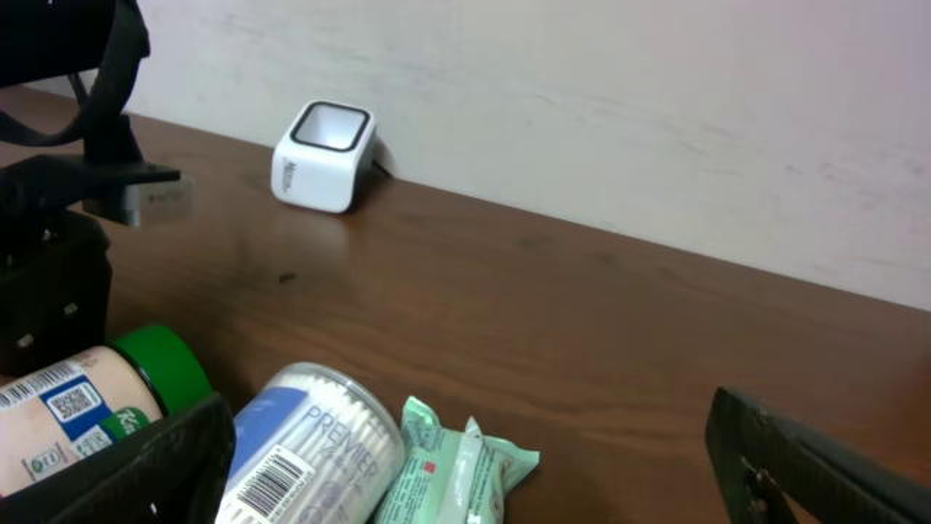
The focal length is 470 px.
jaws-to-mint wipes pack translation (cm):
right by 0.3, down by 12.5, forward by 10.3
end effector approach offset of the cotton-swab tub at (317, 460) (cm):
6.6
wrist-cam fingertip alignment to the cotton-swab tub (cm):
left by 5.8, down by 8.0
TCP to the white cube scanner along tool axis (cm):
41.3
lateral correction for the white cube scanner:
left
